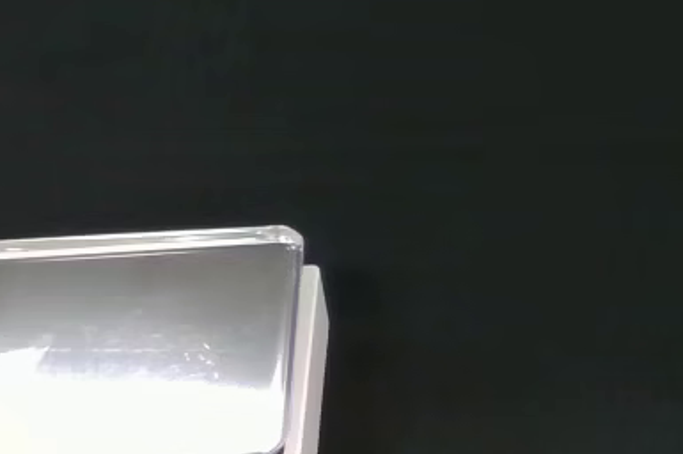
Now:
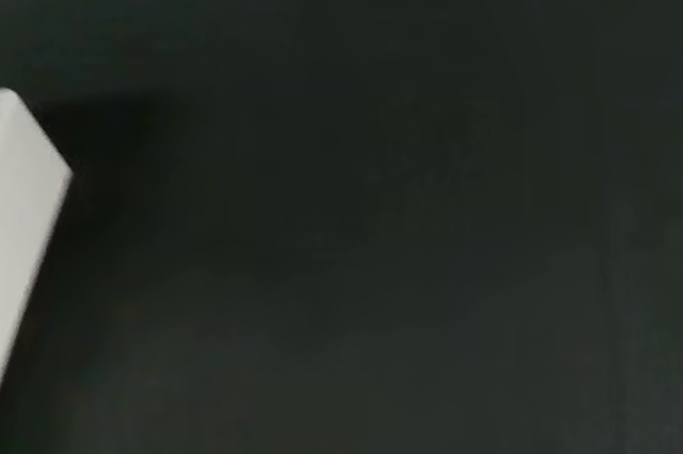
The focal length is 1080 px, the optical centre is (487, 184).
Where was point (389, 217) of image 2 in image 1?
[562, 378]
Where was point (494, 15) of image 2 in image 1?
[611, 242]
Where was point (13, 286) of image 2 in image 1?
[319, 402]
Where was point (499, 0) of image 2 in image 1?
[613, 232]
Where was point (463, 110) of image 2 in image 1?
[601, 308]
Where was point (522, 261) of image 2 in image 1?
[658, 417]
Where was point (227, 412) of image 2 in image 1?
out of view
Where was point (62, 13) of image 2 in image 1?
[286, 200]
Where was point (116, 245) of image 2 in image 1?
[369, 379]
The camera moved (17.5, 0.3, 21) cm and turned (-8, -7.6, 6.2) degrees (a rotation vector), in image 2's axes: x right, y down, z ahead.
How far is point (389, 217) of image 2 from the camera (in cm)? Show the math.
Same point in image 1: (562, 378)
Lens distortion: small
With the camera's turn undone = (562, 378) rotated by (8, 7.6, -6.2) degrees = (719, 210)
Parallax in x = 719 − 389 = 330 px
Pixels from centre = 719 − 487 = 232 px
Depth = (focal length × move right − pixels from centre × move ahead) ÷ parallax = (1080 × 17.5 − 232 × 21) ÷ 330 = (18900 − 4872) ÷ 330 = 14028 ÷ 330 = 42.5 cm
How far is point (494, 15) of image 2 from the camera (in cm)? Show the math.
Same point in image 1: (611, 242)
Lens distortion: small
With the camera's turn undone = (611, 242) rotated by (8, 7.6, -6.2) degrees = (757, 68)
Parallax in x = 757 − 494 = 263 px
Pixels from centre = 757 − 487 = 270 px
Depth = (focal length × move right − pixels from centre × move ahead) ÷ parallax = (1080 × 17.5 − 270 × 21) ÷ 263 = (18900 − 5670) ÷ 263 = 13230 ÷ 263 = 50.3 cm
